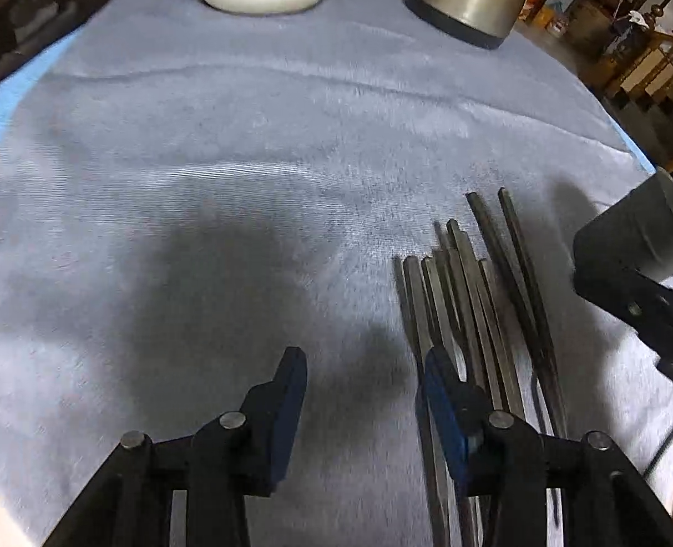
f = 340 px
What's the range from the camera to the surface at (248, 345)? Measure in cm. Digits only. 15.1
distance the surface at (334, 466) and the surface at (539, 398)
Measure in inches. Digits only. 5.1
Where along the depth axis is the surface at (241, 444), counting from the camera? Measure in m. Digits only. 0.069
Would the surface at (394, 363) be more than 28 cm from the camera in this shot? no
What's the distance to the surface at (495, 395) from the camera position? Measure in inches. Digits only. 6.4
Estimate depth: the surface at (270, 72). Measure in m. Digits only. 0.230
